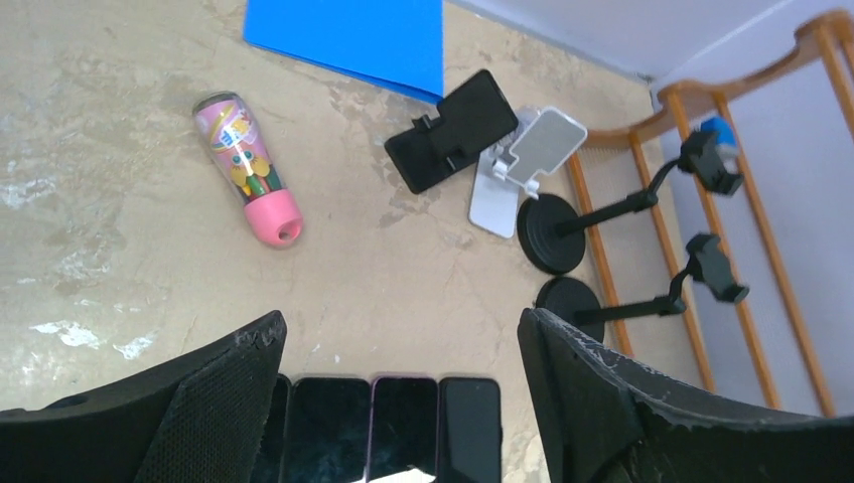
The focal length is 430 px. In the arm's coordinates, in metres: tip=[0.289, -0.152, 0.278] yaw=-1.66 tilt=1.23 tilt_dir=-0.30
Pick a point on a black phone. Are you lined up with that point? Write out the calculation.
Black phone: at (327, 428)
Spot straight below the gripper: (263, 365)
Error right in the image ≈ 0.058 m
Error up in the image ≈ -0.050 m
Image right, in the arm's axes = (cos(yaw), sin(yaw)) = (cos(-1.66), sin(-1.66)) = (-0.089, -0.996)
Image up, in the arm's axes = (-sin(yaw), cos(yaw)) = (0.996, -0.089)
Move = error right × image right + error up × image up = 0.058 × (-0.089, -0.996) + (-0.050) × (0.996, -0.089) = (-0.055, -0.053) m
Target = tip + move = (0.289, -0.152) + (-0.055, -0.053) = (0.234, -0.205) m
Distance to move = √((-0.055)² + (-0.053)²) = 0.076 m
Lined up (within 0.02 m)? 0.076 ≥ 0.02, so no
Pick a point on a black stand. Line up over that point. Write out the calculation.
Black stand: at (550, 223)
Spot straight below the gripper: (263, 365)
Error right in the image ≈ 0.326 m
Error up in the image ≈ 0.188 m
Image right, in the arm's axes = (cos(yaw), sin(yaw)) = (cos(-1.66), sin(-1.66)) = (-0.089, -0.996)
Image up, in the arm's axes = (-sin(yaw), cos(yaw)) = (0.996, -0.089)
Move = error right × image right + error up × image up = 0.326 × (-0.089, -0.996) + 0.188 × (0.996, -0.089) = (0.158, -0.341) m
Target = tip + move = (0.289, -0.152) + (0.158, -0.341) = (0.447, -0.493) m
Distance to move = √(0.158² + (-0.341)²) = 0.376 m
Lined up before moving (within 0.02 m)? 0.376 ≥ 0.02, so no
